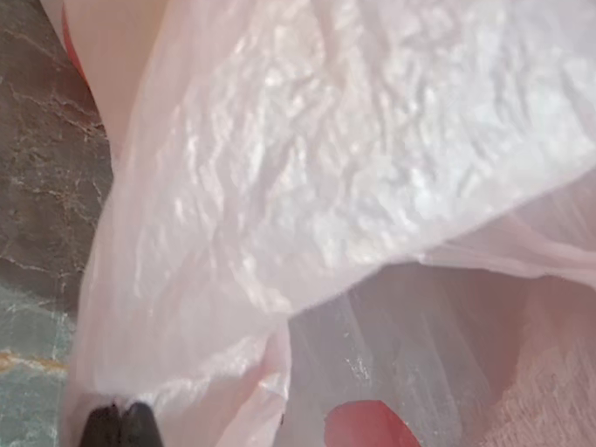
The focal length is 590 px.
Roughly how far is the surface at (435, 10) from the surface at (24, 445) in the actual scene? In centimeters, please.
18.8 cm
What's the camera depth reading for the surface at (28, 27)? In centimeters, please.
20.5 cm
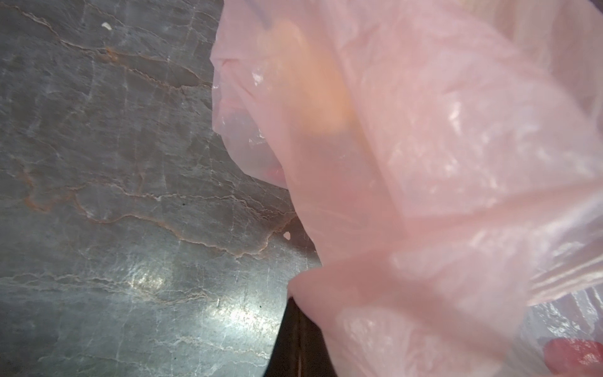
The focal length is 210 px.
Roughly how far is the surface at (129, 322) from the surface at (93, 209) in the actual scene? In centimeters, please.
7.4 cm
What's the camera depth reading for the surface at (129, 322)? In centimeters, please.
14.1 cm
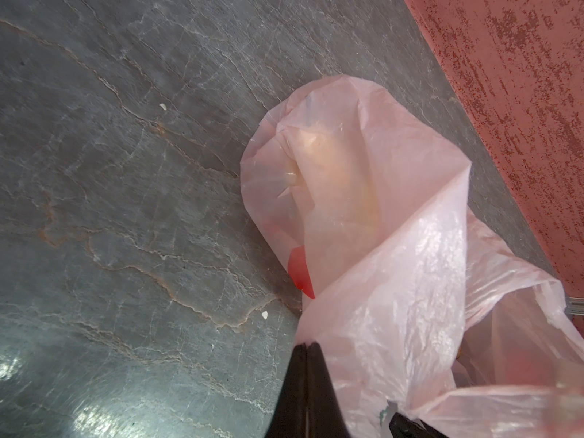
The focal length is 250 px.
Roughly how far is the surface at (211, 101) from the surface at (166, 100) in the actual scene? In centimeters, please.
3.8 cm
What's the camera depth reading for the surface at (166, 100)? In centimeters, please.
21.5 cm
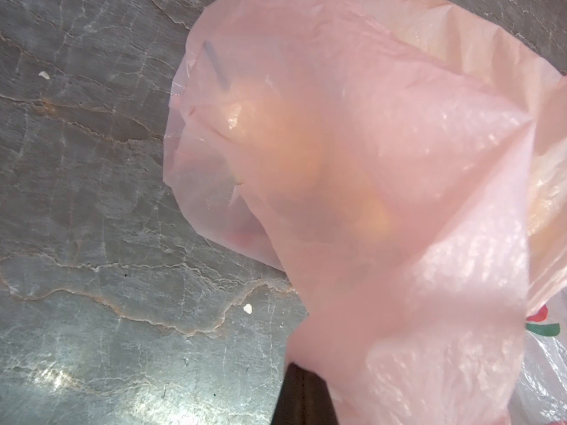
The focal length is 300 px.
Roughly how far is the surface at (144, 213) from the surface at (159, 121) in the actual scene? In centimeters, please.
6.0 cm
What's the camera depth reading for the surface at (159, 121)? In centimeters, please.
21.0 cm
